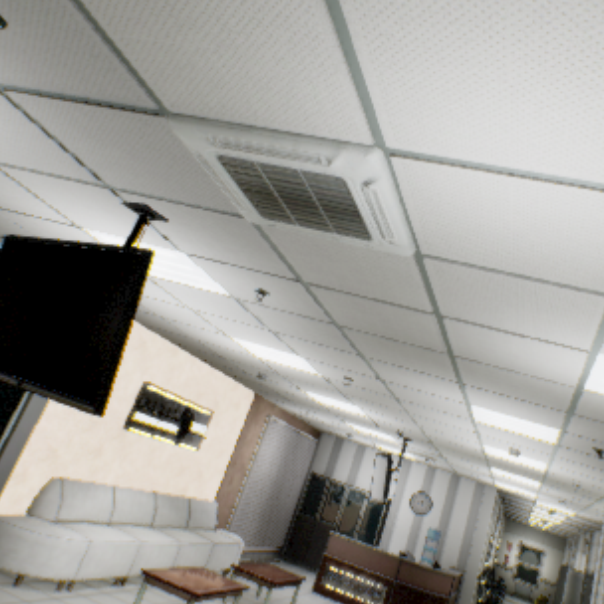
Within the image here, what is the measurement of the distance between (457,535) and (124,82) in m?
16.3

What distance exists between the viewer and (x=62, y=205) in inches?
192

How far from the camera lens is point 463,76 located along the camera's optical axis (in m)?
1.80

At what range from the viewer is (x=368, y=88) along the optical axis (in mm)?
2038

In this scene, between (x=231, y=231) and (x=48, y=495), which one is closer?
(x=231, y=231)

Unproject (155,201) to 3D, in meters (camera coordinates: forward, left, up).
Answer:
(4.00, 0.88, 0.64)

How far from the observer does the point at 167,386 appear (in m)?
10.9

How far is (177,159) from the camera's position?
3234 mm

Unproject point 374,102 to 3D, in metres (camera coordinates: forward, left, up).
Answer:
(2.10, -0.25, 0.69)

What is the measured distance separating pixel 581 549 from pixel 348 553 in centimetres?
1364

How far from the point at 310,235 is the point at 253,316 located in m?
3.00

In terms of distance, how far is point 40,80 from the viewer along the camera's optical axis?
2.92m

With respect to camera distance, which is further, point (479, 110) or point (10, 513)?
point (10, 513)

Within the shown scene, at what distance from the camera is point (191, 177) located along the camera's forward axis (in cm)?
340

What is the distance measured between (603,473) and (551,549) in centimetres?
2672

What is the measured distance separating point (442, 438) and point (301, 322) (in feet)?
18.2

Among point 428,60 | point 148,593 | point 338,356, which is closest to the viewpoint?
point 428,60

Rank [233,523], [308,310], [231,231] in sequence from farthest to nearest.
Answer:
[233,523]
[308,310]
[231,231]

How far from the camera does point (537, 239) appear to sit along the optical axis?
263cm

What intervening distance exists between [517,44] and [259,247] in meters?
2.71

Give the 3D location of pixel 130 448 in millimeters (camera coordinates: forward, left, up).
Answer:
(10433, 2536, -2130)

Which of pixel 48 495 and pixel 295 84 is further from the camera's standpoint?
pixel 48 495

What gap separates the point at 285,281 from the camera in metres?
4.71
